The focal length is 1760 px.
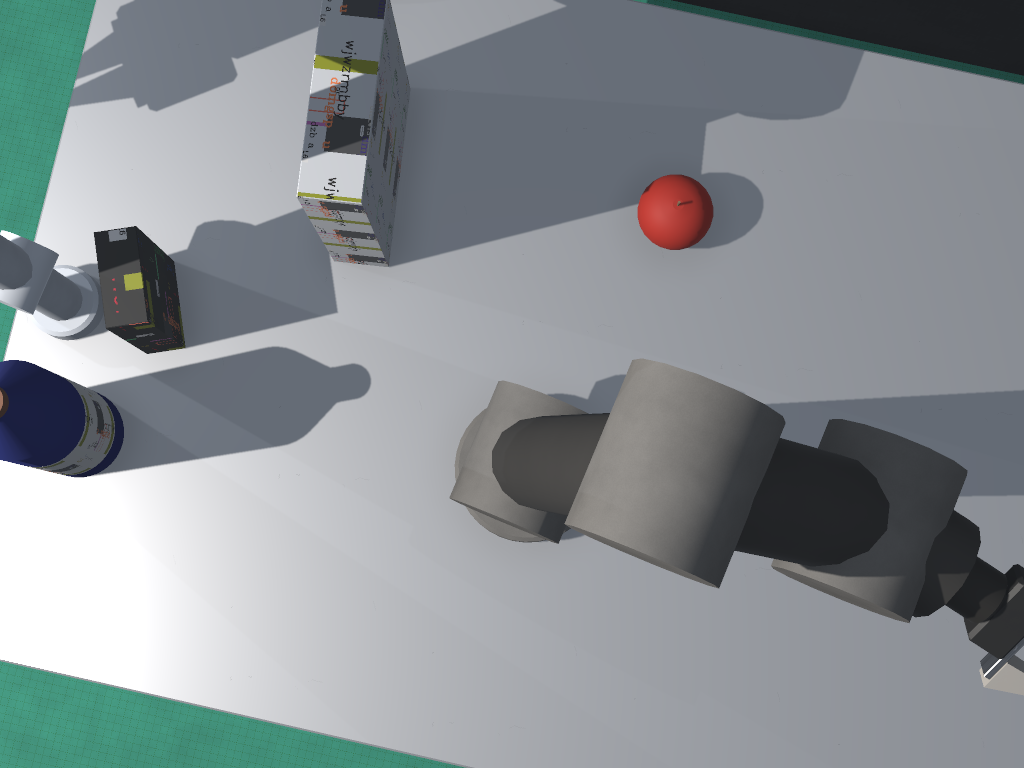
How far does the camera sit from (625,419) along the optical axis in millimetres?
1135

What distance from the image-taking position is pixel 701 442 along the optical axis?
1109 mm

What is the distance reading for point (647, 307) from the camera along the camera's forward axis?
1.761 m

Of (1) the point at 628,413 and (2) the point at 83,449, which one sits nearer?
(1) the point at 628,413

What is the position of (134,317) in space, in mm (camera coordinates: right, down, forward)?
(-340, -60, 1585)

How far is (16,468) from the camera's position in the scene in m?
1.747

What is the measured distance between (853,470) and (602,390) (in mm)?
536

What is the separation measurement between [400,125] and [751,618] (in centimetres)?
59.4

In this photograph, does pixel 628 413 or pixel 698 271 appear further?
pixel 698 271

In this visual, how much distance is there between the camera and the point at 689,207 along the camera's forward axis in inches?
67.08

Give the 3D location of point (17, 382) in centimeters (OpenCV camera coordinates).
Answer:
(-41.8, -0.1, 148.6)

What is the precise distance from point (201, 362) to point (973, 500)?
779 mm

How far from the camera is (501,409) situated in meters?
1.600

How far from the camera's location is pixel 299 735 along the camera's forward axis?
8.579ft

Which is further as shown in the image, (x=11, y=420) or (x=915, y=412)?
(x=915, y=412)

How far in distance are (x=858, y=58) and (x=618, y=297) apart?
348mm

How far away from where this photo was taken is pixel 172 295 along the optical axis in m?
1.729
